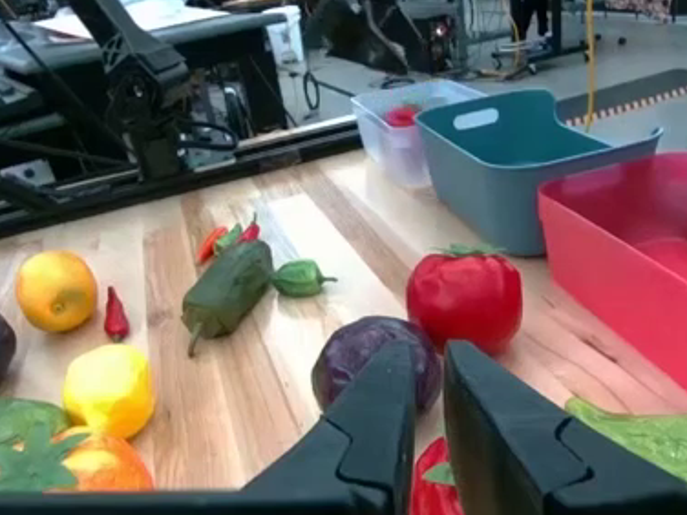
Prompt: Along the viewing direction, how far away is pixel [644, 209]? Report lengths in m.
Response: Pixel [644, 209] sits about 0.428m away.

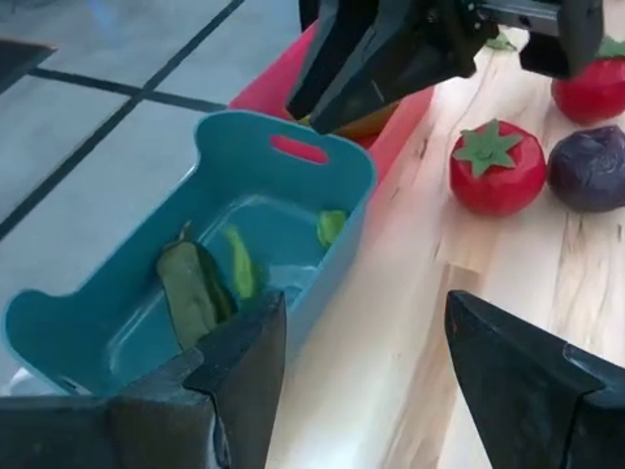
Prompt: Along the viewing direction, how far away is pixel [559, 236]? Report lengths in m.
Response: Pixel [559, 236] sits about 0.305m away.

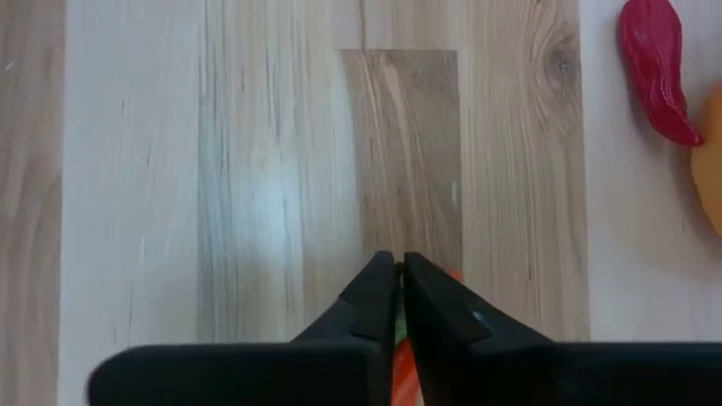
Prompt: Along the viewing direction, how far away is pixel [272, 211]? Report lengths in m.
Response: Pixel [272, 211] sits about 0.120m away.

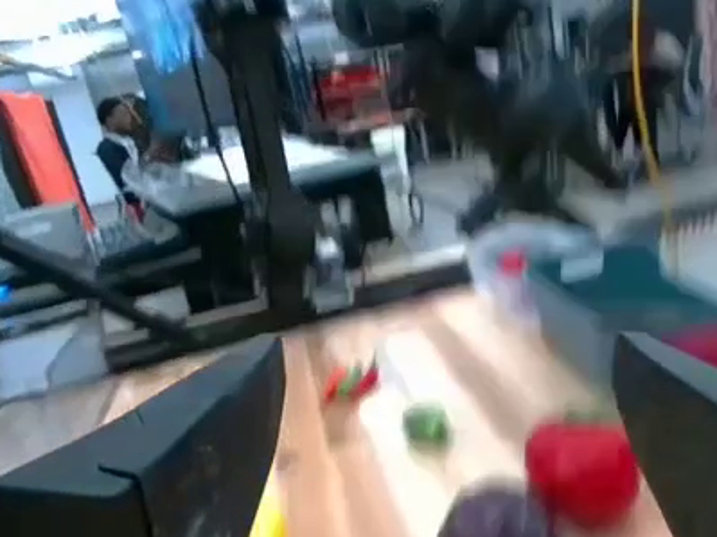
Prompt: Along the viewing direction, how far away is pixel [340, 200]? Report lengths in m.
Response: Pixel [340, 200] sits about 1.314m away.

